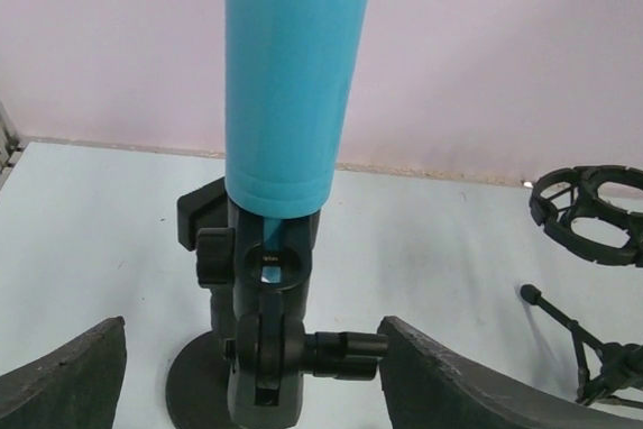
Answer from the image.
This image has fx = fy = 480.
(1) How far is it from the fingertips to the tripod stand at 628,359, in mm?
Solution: 348 millimeters
